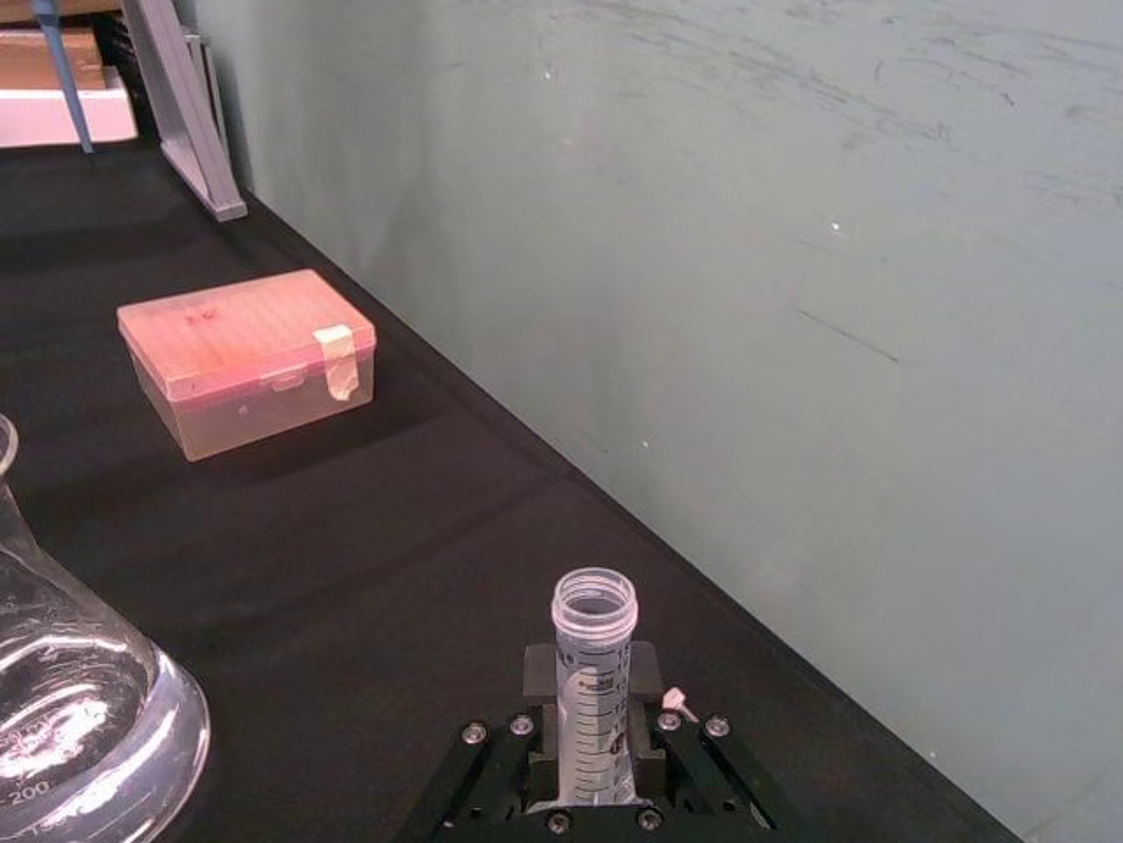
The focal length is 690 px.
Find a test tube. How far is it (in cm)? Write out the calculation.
Location: (593, 598)
Edges: (558, 685), (627, 685)
Apparent span = 627 - 558 = 69 px
Actual span ≈ 1.5 cm
Depth = focal length * actual span / apparent span = 690 * 1.5 / 69 = 15.0 cm
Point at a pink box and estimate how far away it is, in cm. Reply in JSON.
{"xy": [239, 364], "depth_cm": 35.6}
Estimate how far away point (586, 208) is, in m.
0.838
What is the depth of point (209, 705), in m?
0.273
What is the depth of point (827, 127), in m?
0.594
